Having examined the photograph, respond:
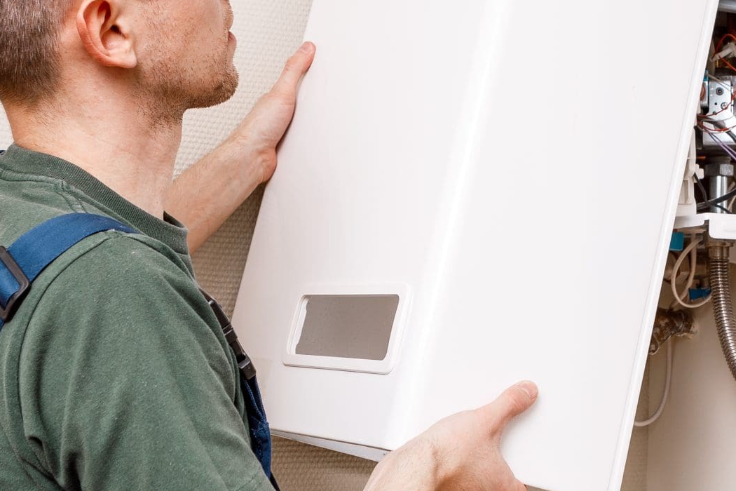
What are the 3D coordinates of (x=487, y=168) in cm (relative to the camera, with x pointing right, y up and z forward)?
(11, 7, 112)

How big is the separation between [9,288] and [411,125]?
43 cm

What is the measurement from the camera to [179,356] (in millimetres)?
900

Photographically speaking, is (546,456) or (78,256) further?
(546,456)

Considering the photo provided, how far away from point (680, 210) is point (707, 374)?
402 mm

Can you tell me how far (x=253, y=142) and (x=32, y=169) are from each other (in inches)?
15.2

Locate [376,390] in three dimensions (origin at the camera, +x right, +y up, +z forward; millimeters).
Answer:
(7, -127, 1129)

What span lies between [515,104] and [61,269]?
17.2 inches

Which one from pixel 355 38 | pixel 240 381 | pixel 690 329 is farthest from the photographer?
pixel 690 329

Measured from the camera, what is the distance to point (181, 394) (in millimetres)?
886

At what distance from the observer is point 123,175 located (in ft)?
3.57

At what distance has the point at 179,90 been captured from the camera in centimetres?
111

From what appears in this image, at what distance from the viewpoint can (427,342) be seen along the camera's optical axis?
109 cm

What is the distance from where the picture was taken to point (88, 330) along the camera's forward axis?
887 millimetres

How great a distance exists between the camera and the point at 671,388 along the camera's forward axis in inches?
68.1

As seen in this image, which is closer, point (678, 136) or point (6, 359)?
point (6, 359)

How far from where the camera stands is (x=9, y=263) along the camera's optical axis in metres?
0.92

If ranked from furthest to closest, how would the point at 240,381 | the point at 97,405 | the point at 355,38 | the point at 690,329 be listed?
1. the point at 690,329
2. the point at 355,38
3. the point at 240,381
4. the point at 97,405

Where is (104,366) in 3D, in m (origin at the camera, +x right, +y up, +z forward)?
(-0.18, -0.08, 0.88)

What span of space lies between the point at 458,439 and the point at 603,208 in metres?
0.27

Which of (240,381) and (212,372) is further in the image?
(240,381)

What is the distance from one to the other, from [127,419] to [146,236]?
0.62ft

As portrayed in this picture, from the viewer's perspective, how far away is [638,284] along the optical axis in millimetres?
1204
